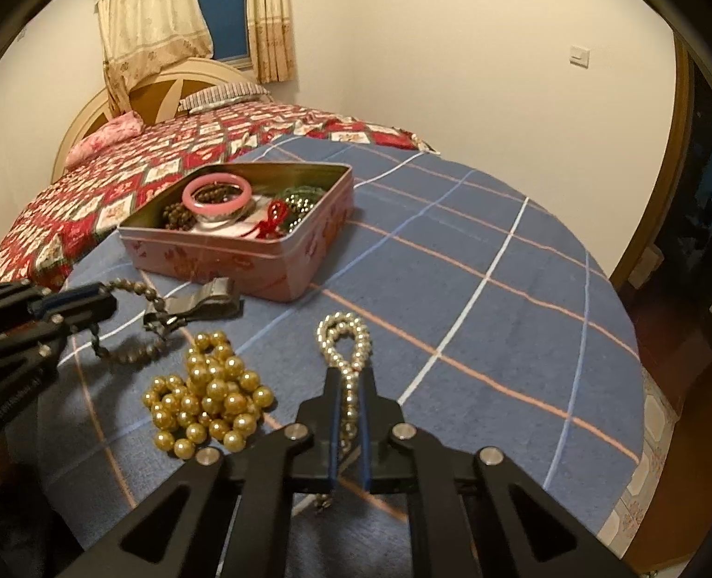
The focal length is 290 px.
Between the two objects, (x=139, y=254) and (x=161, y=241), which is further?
(x=139, y=254)

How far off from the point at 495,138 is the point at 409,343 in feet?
4.694

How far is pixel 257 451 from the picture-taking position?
62 millimetres

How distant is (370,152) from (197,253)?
0.328 m

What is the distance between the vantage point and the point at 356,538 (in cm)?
8.3

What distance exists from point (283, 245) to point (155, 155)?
79.0 centimetres

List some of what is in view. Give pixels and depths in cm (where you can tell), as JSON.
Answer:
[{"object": "grey beads", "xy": [137, 286], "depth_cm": 14.3}, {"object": "round table", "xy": [493, 267], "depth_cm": 22.3}, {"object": "watch", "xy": [206, 298], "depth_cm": 17.0}, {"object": "white pearl necklace", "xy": [344, 341]}]

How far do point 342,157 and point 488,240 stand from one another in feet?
0.833

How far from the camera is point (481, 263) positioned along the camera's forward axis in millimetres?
227

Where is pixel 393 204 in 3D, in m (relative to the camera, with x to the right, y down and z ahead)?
(0.042, -0.093, 0.301)

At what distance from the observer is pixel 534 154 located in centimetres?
100.9

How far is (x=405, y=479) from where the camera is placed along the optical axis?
2.30 inches

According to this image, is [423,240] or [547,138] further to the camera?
[547,138]

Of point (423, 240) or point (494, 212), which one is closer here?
point (423, 240)

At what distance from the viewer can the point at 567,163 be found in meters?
0.880

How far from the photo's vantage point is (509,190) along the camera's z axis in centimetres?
34.1

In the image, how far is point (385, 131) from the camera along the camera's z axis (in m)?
0.617

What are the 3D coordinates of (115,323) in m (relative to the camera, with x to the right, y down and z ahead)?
(-0.194, 0.025, 0.167)
